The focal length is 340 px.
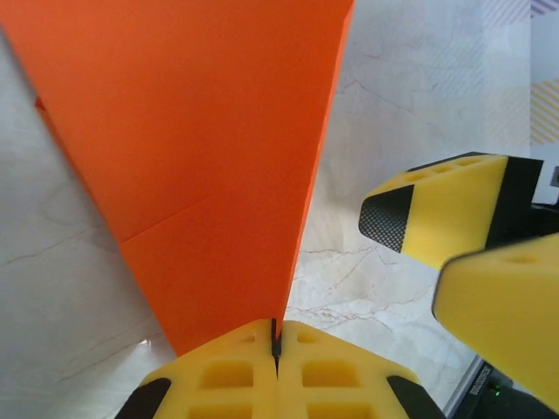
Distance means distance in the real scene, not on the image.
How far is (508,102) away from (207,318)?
40.4 centimetres

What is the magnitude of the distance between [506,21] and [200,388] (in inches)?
17.22

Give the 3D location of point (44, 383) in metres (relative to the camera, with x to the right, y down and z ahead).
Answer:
(-0.055, 0.042, 0.082)

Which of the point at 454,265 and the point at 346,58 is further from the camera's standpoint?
the point at 346,58

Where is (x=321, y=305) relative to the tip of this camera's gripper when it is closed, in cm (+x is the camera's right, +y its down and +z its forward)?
(2.1, 0.8, 6.3)

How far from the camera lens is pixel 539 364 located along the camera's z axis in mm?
63

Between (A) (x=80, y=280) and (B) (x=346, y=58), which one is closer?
(A) (x=80, y=280)

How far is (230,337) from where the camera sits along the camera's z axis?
0.257ft

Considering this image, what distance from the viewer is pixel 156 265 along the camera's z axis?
9.8 centimetres

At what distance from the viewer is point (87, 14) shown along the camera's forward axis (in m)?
0.081

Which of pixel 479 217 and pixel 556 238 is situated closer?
pixel 556 238

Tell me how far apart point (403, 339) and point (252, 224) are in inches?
6.34

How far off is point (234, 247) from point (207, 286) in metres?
0.014

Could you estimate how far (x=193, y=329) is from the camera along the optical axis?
104 millimetres

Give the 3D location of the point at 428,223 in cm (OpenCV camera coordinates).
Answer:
(6.3, 0.5, 14.0)

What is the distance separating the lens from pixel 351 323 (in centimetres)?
17.3

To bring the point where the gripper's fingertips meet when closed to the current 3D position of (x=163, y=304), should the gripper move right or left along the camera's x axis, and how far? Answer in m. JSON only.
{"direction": "left", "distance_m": 0.033}

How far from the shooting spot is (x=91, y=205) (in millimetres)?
87

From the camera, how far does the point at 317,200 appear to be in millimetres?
149

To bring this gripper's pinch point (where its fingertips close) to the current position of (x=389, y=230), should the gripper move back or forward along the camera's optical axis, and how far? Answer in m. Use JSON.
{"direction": "forward", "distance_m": 0.047}

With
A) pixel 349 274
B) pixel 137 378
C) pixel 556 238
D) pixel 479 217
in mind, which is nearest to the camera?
pixel 556 238

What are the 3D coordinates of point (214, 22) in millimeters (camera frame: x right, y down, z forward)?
(-17, -55, 99)

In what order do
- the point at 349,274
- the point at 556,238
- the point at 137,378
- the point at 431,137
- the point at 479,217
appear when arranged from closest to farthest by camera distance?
the point at 556,238 < the point at 137,378 < the point at 479,217 < the point at 349,274 < the point at 431,137

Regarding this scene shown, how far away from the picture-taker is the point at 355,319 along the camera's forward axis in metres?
0.175

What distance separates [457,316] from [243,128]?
0.074 meters

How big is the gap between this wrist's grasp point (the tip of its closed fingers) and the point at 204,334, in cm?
2.6
